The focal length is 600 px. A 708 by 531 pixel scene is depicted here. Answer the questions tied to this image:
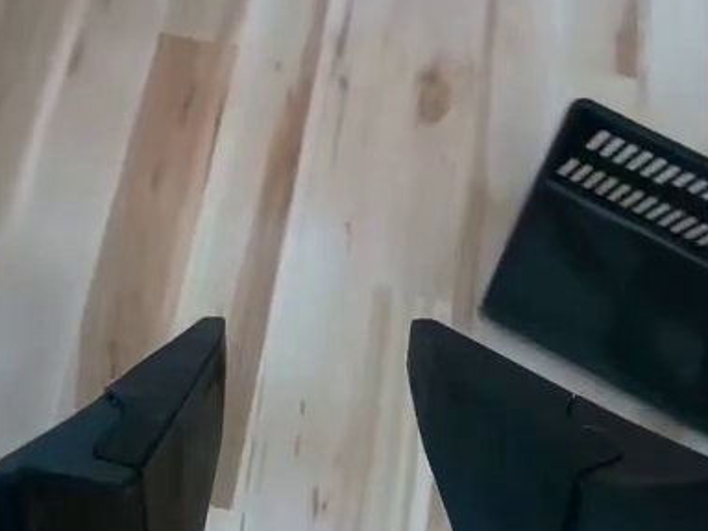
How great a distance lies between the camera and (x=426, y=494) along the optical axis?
288 mm

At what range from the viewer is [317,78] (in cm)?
32.6

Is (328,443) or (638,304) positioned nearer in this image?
(328,443)

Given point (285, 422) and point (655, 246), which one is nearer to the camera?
point (285, 422)

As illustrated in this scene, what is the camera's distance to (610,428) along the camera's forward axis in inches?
2.80

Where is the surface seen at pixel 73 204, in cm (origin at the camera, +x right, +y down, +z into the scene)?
(-14.3, -3.1, 28.8)

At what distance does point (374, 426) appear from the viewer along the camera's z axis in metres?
0.29

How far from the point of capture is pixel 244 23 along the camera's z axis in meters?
0.33

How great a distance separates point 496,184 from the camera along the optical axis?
12.94 inches

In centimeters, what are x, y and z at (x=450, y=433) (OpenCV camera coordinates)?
(1.4, 2.5, 9.1)

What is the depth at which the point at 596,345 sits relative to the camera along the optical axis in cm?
31.6

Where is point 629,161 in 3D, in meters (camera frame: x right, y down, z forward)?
(0.128, -0.049, 0.299)

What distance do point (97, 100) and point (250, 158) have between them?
89 mm

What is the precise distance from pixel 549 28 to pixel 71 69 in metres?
0.27

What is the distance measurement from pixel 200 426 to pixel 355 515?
0.729 feet

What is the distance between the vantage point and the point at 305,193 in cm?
31.0

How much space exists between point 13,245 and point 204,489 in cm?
24.7

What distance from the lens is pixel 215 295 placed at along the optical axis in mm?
291

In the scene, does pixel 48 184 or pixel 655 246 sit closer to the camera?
pixel 48 184

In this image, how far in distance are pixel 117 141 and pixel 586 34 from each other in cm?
27.2

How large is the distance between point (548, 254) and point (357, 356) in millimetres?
112
